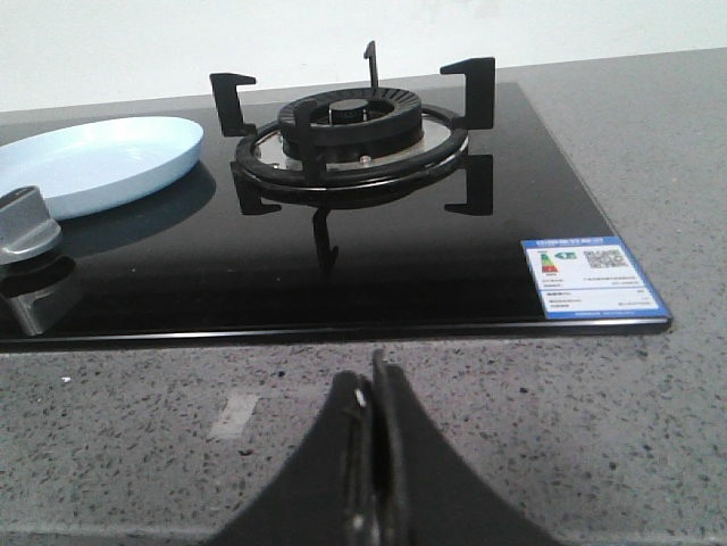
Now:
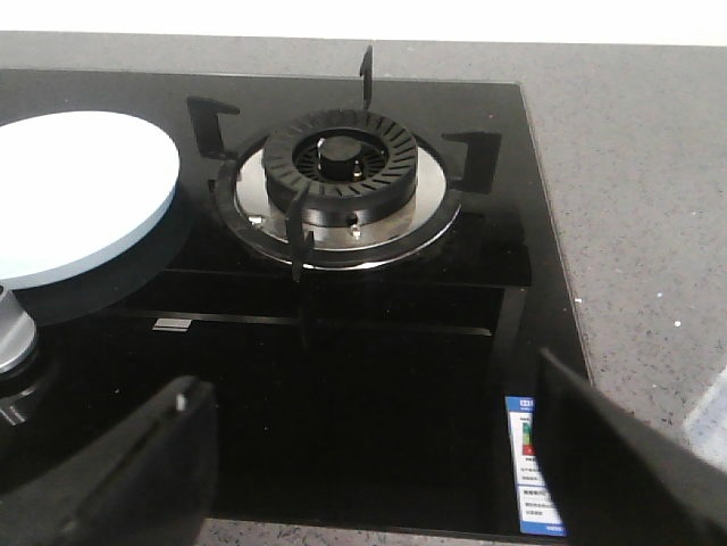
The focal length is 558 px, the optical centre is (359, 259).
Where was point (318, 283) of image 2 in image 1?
[331, 197]
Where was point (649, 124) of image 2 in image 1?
[645, 93]
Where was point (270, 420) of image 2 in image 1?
[283, 275]
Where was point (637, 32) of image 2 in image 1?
[624, 45]
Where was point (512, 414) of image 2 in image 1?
[529, 250]
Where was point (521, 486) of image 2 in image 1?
[544, 290]
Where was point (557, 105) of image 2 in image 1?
[554, 92]
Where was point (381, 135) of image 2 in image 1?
[387, 99]
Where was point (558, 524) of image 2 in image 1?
[587, 311]
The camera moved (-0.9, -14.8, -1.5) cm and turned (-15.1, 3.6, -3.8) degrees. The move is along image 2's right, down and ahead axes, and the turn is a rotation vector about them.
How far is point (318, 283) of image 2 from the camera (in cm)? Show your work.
Match in image 1: (331, 197)
Lens distortion: small
Corrected for the turn = (331, 197) rotated by (15.1, -3.6, 3.8) degrees = (302, 36)
Shift in y = 36 - 283 = -247 px
Pixels from centre = 36 - 259 = -223 px
Depth = (focal length * move down - pixels from centre * move ahead) / shift = (558 * (-14.8) - (-223) * (-1.5)) / (-247) = (-8258.4 - 334.5) / (-247) = -8592.9 / (-247) = 34.8 cm
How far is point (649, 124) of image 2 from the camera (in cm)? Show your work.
Match in image 1: (645, 93)
Lens distortion: small
Corrected for the turn = (645, 93) rotated by (15.1, -3.6, 3.8) degrees = (649, -55)
Shift in y = -55 - 124 = -179 px
Pixels from centre = -55 - 259 = -314 px
Depth = (focal length * move down - pixels from centre * move ahead) / shift = (558 * (-14.8) - (-314) * (-1.5)) / (-179) = (-8258.4 - 471) / (-179) = -8729.4 / (-179) = 48.8 cm
